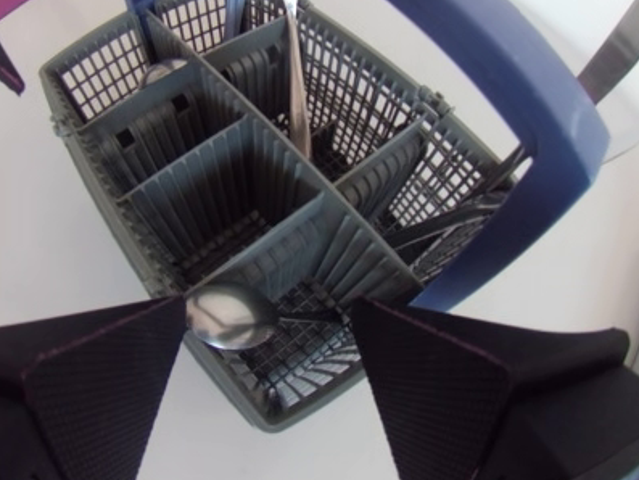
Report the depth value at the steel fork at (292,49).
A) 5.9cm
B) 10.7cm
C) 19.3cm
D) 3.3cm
C) 19.3cm
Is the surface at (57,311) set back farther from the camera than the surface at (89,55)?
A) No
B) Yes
B) Yes
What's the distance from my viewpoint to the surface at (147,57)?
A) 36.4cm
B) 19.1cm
B) 19.1cm
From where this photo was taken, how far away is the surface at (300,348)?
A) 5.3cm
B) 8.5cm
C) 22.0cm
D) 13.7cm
C) 22.0cm
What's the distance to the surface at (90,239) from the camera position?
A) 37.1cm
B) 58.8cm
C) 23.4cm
C) 23.4cm
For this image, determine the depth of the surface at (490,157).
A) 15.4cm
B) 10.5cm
A) 15.4cm
